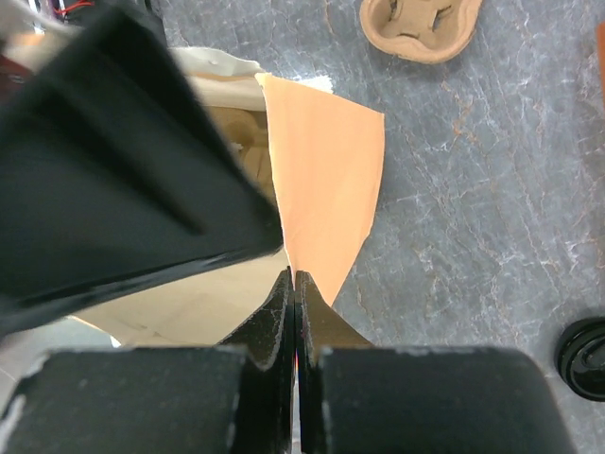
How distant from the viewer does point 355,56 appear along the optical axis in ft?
1.29

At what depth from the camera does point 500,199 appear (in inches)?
15.72

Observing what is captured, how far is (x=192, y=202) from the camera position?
4.36 inches

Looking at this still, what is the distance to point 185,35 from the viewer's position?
41.0cm

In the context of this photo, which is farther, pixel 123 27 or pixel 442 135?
pixel 442 135

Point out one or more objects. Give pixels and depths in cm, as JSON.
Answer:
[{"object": "pulp cup carrier", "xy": [421, 24], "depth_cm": 37.6}, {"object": "loose black lid", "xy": [586, 350], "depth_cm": 38.5}]

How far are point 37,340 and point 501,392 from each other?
0.59 metres

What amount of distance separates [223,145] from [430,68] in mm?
348

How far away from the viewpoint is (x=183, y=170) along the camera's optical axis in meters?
0.11

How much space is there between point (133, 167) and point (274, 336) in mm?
56

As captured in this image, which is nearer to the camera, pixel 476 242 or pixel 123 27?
pixel 123 27

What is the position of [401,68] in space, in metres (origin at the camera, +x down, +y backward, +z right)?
(-0.169, -0.391, 0.107)

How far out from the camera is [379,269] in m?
0.42

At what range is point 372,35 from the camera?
343mm

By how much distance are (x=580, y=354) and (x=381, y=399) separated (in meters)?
0.47

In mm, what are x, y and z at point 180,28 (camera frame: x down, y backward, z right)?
(-222, -409, -135)

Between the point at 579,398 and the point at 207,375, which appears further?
the point at 579,398

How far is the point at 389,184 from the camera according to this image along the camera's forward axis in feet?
1.34
